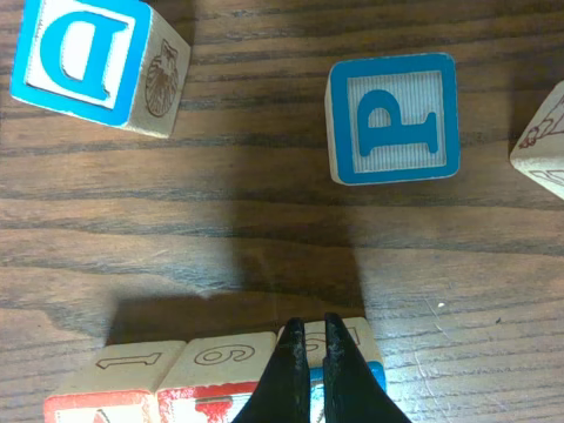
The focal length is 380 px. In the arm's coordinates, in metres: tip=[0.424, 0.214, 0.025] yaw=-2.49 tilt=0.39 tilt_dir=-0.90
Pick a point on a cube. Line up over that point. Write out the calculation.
Cube: at (393, 121)
Where the gripper would land: (305, 311)
Error right in the image: about 0.020 m
Error up in the image: about 0.056 m
Image right, in the arm's axes = (cos(yaw), sin(yaw)) = (cos(-2.49), sin(-2.49)) = (-0.795, -0.606)
Image up, in the arm's axes = (-sin(yaw), cos(yaw)) = (0.606, -0.795)
Move = error right * image right + error up * image up = 0.020 * (-0.795, -0.606) + 0.056 * (0.606, -0.795) = (0.018, -0.057) m
Target = tip + move = (0.424, 0.214) + (0.018, -0.057) = (0.442, 0.157) m
Length of the move = sqrt(0.018^2 + (-0.057)^2) = 0.060 m
Already lined up (within 0.02 m)? 0.060 >= 0.02, so no
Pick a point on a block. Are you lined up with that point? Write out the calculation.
Block: at (102, 56)
Where the gripper would land: (305, 311)
Error right in the image: about -0.049 m
Error up in the image: about 0.071 m
Image right, in the arm's axes = (cos(yaw), sin(yaw)) = (cos(-2.49), sin(-2.49)) = (-0.795, -0.606)
Image up, in the arm's axes = (-sin(yaw), cos(yaw)) = (0.606, -0.795)
Move = error right * image right + error up * image up = -0.049 * (-0.795, -0.606) + 0.071 * (0.606, -0.795) = (0.082, -0.027) m
Target = tip + move = (0.424, 0.214) + (0.082, -0.027) = (0.506, 0.187) m
Length of the move = sqrt(0.082^2 + (-0.027)^2) = 0.086 m
Lined up (within 0.02 m)? 0.086 >= 0.02, so no
